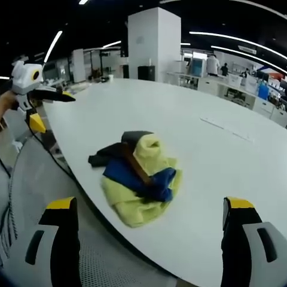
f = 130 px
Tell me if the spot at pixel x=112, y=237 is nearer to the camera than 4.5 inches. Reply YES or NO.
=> NO
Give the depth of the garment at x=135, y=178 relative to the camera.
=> about 28.2 centimetres
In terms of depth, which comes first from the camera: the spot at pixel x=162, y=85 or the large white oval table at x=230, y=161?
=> the large white oval table at x=230, y=161
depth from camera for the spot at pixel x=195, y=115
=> about 61.7 centimetres
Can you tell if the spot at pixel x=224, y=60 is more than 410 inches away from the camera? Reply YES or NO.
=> NO
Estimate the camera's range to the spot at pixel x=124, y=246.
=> about 18.8 centimetres
